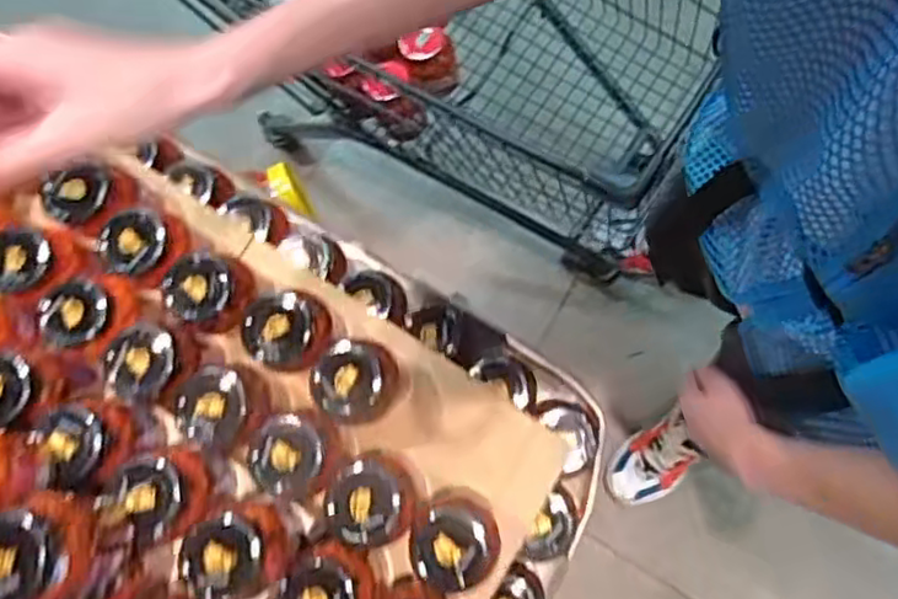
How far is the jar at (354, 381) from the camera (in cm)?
65.4
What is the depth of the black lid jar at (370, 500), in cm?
63.8
